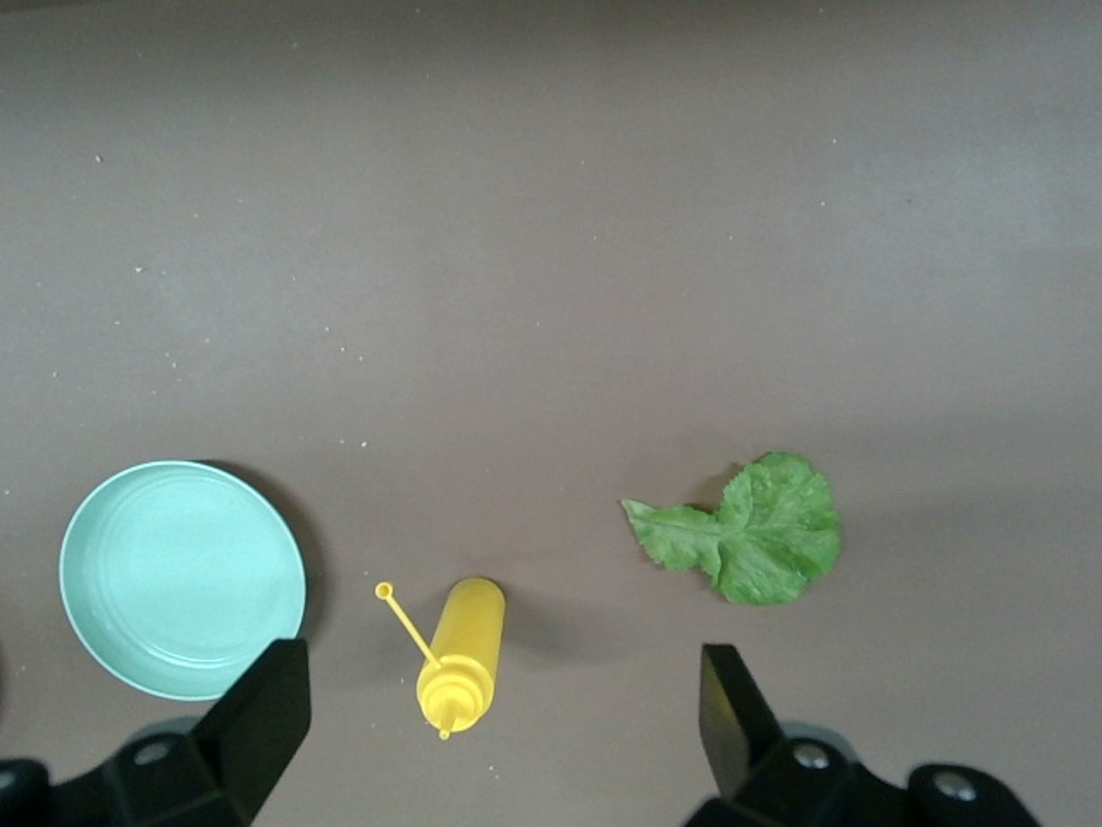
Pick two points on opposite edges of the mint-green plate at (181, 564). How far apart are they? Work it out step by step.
Actual span ≈ 19.4 cm
Opposite edges: (89, 648), (268, 502)
Span in pixels = √((268 − 89)² + (648 − 502)²) = 231 px
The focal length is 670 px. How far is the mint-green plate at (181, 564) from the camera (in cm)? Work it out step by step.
Distance = focal length × actual span / span in pixels = 670 × 19.4 / 231 = 56.3 cm
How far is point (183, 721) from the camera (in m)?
0.569
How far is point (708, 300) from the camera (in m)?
0.510
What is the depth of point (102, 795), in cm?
9.8
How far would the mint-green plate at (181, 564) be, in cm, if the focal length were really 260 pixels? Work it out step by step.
Distance = focal length × actual span / span in pixels = 260 × 19.4 / 231 = 21.8 cm
